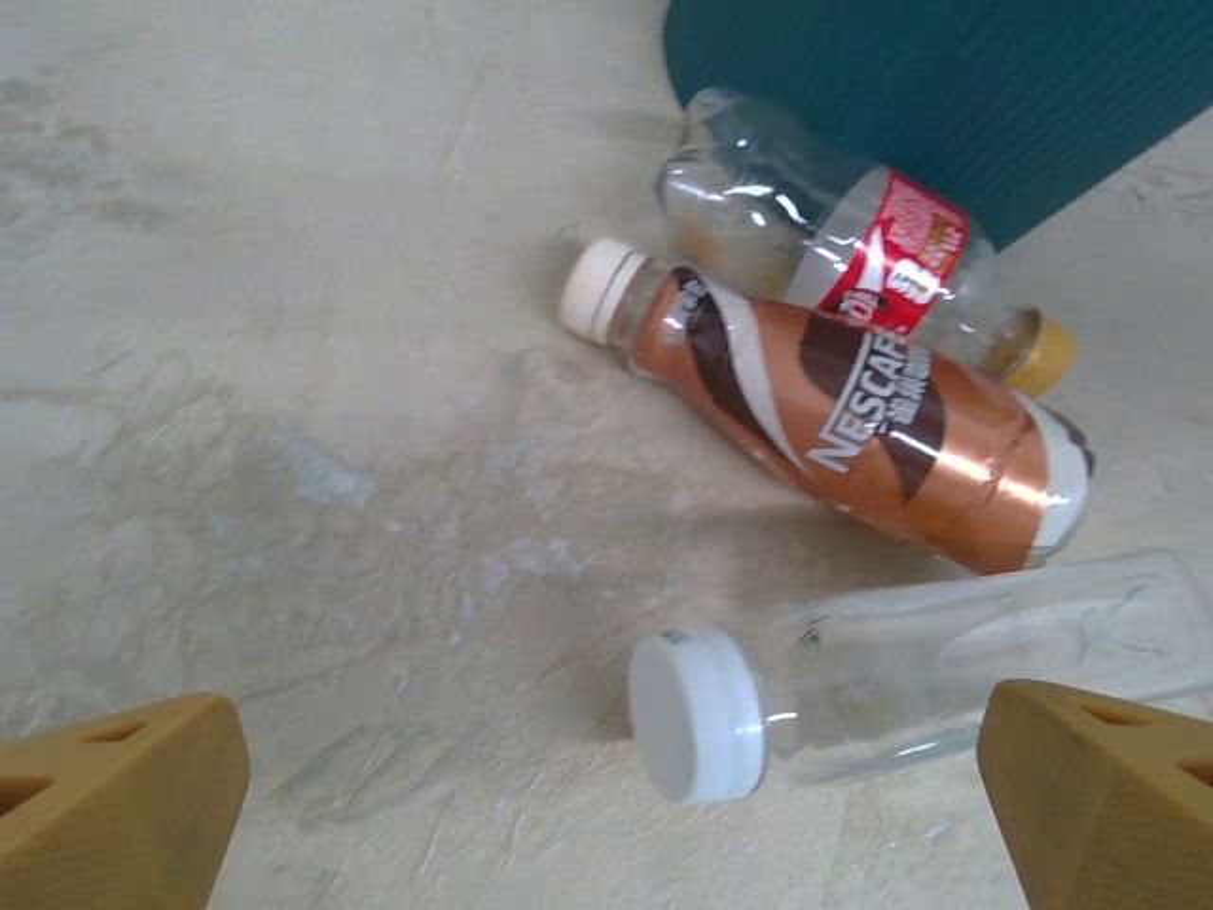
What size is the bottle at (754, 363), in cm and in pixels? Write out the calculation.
Physical span ≈ 16.4 cm
Endpoints: (573, 273), (1077, 525)
Span in pixels = √((1077 − 573)² + (525 − 273)²) = 563 px
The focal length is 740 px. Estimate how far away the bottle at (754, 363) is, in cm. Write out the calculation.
Distance from the camera = focal length × physical span / span in pixels = 740 × 16.4 / 563 = 21.6 cm
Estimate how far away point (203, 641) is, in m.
0.183
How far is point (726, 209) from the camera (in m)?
0.247
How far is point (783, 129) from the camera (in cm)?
24.0
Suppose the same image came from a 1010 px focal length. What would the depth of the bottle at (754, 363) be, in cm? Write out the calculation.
Distance from the camera = focal length × physical span / span in pixels = 1010 × 16.4 / 563 = 29.4 cm
